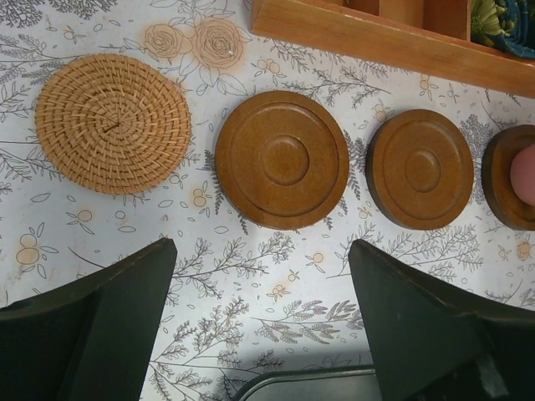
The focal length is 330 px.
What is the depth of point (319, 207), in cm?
25.8
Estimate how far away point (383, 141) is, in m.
0.28
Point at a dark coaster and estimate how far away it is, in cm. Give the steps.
Position in the image: (515, 213)
Opposite edges: (508, 129), (508, 225)
Apparent span = 225 - 129 = 96 px
True span ≈ 9.7 cm
Depth = focal length × true span / apparent span = 330 × 9.7 / 96 = 33.3 cm
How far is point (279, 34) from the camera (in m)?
0.26
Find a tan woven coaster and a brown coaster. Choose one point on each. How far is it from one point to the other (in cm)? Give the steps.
Tan woven coaster: at (114, 120), depth ≈ 22.2 cm
Brown coaster: at (282, 158), depth ≈ 25.7 cm
Gap in the image plane ≈ 12.0 cm
Depth gap = 25.7 - 22.2 = 3.5 cm
Straight-line distance = √(gap in the image plane² + depth gap²) = √(12.0² + 3.5²) = 12.5 cm
